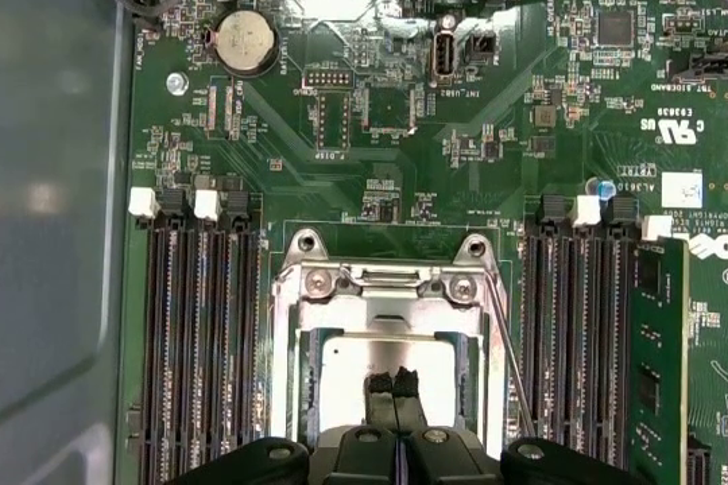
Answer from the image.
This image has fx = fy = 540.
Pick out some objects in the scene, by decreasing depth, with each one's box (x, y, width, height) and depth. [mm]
- silver screw: [166, 73, 23, 24]; 180 mm
- silver screw: [305, 269, 28, 29]; 172 mm
- silver screw: [449, 276, 27, 27]; 169 mm
- silver screw: [439, 13, 18, 18]; 167 mm
- silver screw: [518, 443, 27, 18]; 99 mm

